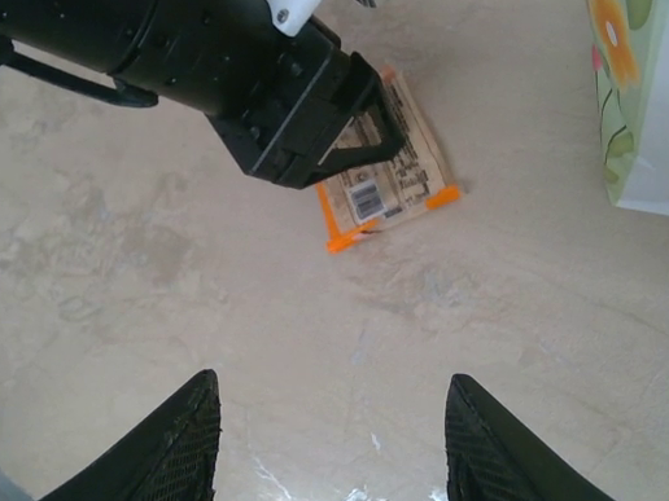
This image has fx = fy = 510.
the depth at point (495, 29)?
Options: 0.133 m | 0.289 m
0.289 m
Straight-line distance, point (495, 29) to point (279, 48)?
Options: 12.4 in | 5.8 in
5.8 in
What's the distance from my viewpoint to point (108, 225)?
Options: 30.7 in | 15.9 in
15.9 in
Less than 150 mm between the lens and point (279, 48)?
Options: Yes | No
No
